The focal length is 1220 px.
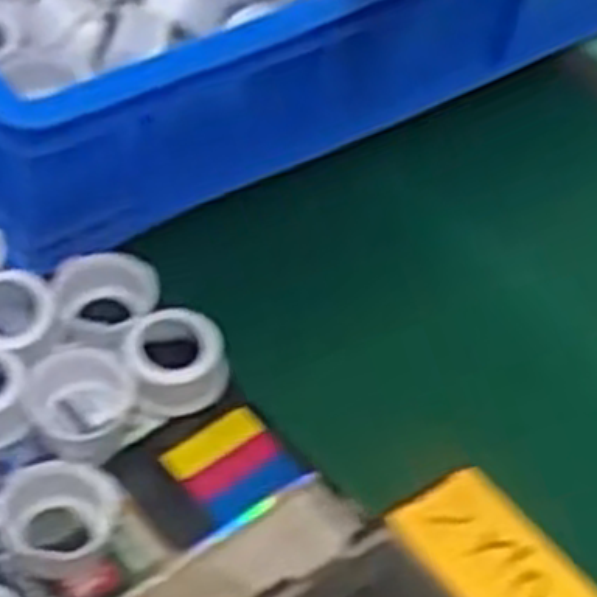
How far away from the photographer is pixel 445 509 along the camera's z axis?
437 millimetres

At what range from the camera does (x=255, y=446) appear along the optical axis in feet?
2.05

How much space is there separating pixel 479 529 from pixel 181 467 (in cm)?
21.6

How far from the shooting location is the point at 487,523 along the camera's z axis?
17.11 inches

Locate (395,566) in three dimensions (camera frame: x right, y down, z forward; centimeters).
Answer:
(3.5, 9.6, 43.8)

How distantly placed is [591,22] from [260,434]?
45.1 cm

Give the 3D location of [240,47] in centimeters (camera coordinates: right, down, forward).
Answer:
(-3.2, -13.6, 67.2)

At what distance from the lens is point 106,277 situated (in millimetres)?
667

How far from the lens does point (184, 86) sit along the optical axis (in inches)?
25.64

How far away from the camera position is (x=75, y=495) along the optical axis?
58.9 cm

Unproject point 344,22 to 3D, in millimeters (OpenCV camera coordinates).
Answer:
(25, -154, 699)

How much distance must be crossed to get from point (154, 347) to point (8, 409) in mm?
88

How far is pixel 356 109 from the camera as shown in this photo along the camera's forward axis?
2.567ft

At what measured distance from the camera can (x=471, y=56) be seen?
0.83 metres

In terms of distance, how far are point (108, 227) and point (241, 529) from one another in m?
0.22

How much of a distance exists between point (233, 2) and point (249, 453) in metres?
0.27

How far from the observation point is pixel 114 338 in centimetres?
63.2
